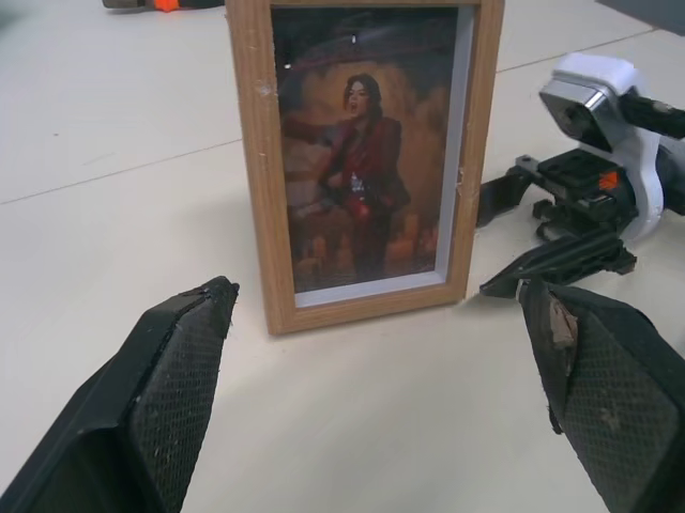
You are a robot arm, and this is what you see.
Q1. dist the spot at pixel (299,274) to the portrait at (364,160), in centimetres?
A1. 6.6 centimetres

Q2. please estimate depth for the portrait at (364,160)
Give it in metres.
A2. 0.203 metres

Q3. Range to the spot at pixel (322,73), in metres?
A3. 0.179 metres

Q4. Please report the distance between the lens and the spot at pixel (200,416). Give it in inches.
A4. 3.2 inches

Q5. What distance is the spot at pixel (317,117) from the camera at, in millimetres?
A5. 188 millimetres

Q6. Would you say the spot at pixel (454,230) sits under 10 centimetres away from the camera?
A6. No

